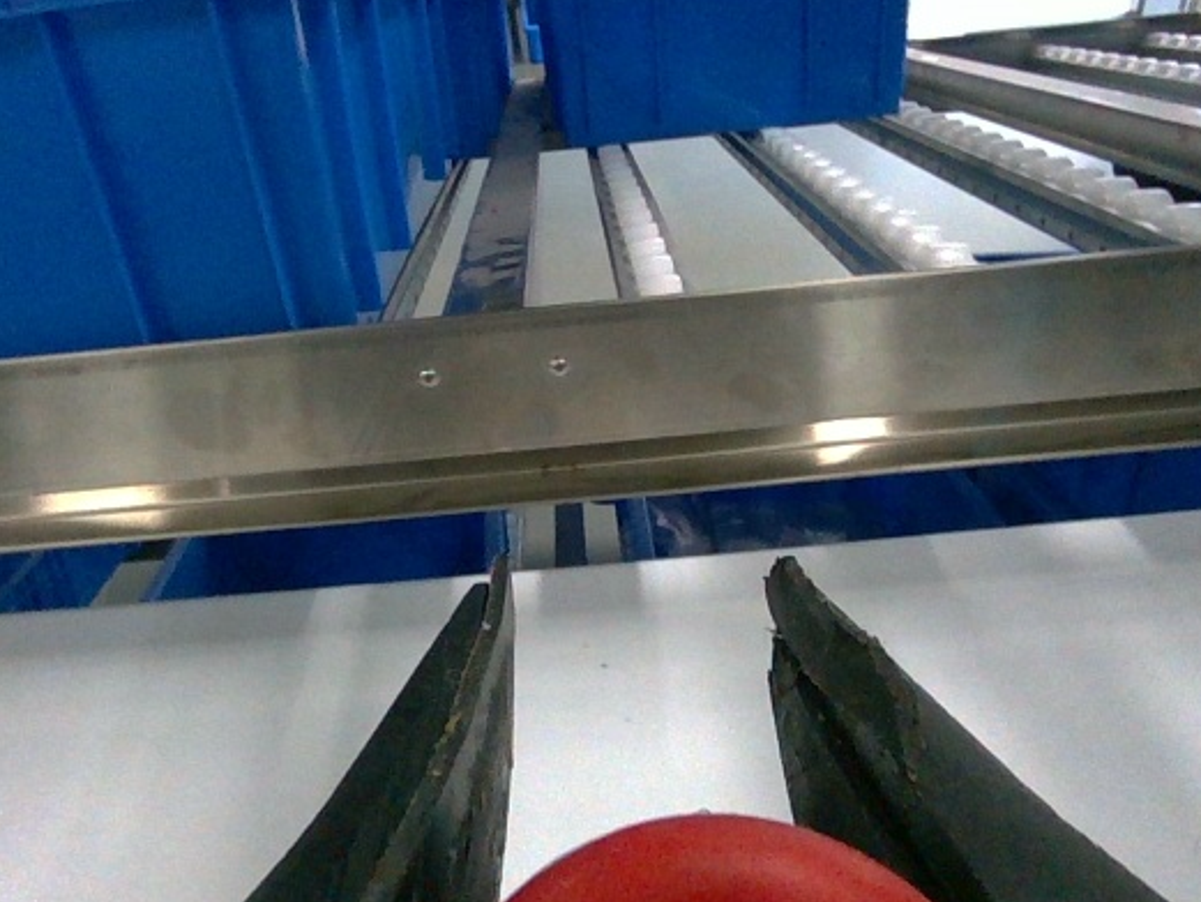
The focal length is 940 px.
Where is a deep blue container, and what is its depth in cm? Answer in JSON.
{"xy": [639, 68], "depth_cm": 84.5}
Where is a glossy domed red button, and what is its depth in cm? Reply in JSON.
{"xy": [681, 880], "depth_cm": 6.5}
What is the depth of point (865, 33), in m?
0.83
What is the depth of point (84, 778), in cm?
44.0
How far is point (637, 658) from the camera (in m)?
0.46
